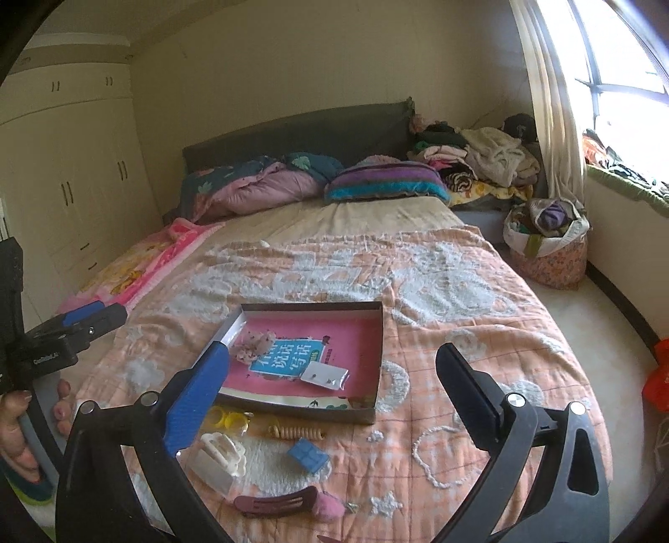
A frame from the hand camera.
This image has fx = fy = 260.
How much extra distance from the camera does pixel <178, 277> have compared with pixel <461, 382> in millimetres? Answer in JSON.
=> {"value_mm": 706}
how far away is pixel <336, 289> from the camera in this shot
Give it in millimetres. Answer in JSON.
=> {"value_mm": 590}
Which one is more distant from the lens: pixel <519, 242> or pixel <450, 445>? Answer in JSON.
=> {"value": "pixel <519, 242>"}
